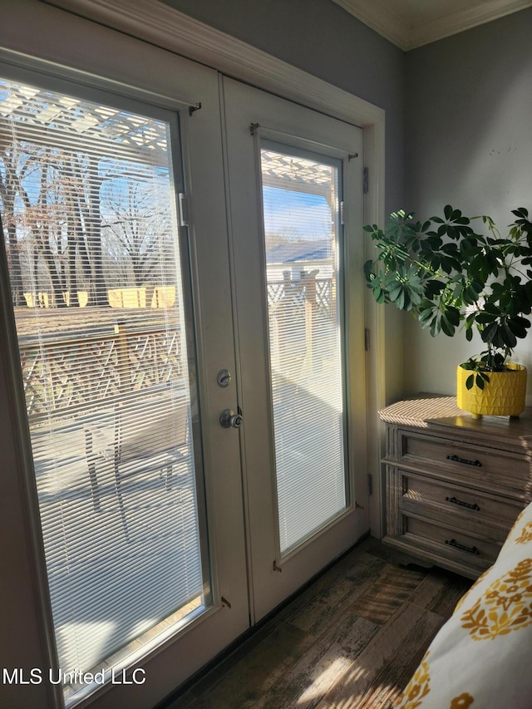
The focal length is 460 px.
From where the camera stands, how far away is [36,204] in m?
1.11

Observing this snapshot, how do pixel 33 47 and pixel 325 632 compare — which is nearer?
pixel 33 47

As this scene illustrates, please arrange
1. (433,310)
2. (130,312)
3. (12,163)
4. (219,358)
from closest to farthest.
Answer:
(12,163)
(130,312)
(219,358)
(433,310)

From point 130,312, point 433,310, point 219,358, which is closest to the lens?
point 130,312

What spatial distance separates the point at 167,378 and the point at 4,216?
613 millimetres

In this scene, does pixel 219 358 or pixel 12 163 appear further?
pixel 219 358

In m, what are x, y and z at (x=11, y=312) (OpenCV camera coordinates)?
(-0.59, -0.10, 1.07)

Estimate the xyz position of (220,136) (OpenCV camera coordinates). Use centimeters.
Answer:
(-15, -71, 151)

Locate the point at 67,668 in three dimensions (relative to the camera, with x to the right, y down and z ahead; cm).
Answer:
(-53, 84, 124)

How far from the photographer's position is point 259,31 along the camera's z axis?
1.55 meters

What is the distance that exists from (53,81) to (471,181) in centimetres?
179

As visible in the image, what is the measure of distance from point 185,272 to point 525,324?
1269 mm

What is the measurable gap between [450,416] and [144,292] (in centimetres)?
142

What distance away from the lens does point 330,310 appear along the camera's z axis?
2039 millimetres

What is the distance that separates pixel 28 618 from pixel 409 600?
1487mm

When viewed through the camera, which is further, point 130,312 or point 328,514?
point 328,514

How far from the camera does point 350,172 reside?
206 centimetres

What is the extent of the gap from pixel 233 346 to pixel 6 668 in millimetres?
1067

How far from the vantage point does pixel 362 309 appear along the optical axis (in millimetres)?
2223

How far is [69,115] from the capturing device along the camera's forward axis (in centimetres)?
115

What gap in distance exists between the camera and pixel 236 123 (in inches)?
61.4

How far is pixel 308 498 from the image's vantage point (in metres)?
2.02

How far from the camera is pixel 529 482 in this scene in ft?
5.79
